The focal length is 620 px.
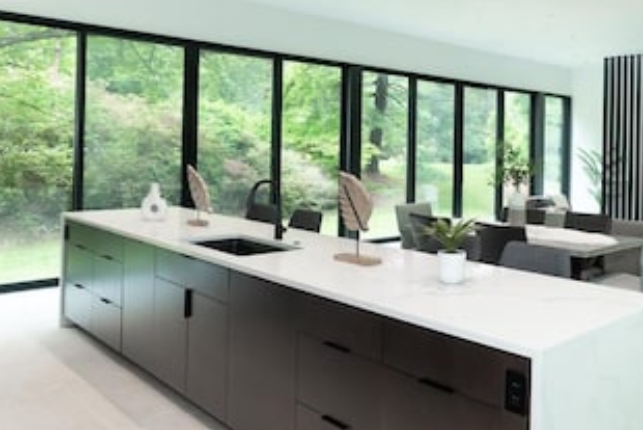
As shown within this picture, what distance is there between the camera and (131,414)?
3.64m

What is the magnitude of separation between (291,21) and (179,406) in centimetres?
532

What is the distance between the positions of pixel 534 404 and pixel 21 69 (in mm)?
5877

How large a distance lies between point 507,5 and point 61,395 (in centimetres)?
550

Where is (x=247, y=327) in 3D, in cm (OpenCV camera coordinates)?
(-30, 49, 301)

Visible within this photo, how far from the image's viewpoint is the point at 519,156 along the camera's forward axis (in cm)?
1050

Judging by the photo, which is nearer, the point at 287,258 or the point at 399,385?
the point at 399,385

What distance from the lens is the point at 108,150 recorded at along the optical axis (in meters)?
6.68

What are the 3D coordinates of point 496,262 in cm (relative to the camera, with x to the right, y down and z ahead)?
(131, 36, 455)

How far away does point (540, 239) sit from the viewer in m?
4.67

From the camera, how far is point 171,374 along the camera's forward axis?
3739mm

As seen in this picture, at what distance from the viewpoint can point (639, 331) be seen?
2005 mm

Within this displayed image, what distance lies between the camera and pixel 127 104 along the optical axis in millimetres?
6757

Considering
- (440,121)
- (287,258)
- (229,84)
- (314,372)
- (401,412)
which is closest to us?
(401,412)

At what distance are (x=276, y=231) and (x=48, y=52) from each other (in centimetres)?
369

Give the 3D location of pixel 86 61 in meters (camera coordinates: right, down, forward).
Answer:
(-2.19, -1.51, 6.47)

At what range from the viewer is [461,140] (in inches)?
386

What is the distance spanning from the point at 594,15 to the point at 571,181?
17.1 ft

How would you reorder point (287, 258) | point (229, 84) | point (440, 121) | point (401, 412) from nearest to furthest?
point (401, 412) < point (287, 258) < point (229, 84) < point (440, 121)

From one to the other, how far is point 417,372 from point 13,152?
17.4ft

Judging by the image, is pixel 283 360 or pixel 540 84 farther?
pixel 540 84

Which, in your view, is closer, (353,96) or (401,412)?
(401,412)

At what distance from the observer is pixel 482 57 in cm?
985
